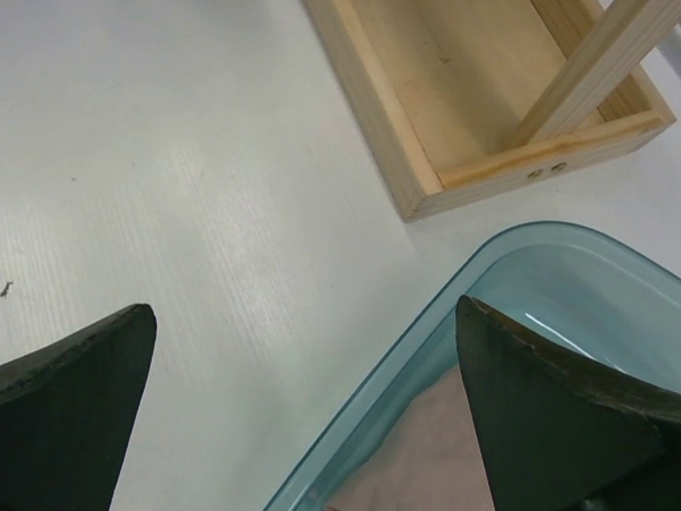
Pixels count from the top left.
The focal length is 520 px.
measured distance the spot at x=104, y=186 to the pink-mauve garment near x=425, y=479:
0.304 m
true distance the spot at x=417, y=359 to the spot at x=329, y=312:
0.071 m
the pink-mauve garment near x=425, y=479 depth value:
0.313 m
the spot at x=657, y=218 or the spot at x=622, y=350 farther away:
the spot at x=657, y=218
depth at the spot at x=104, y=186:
0.387 m
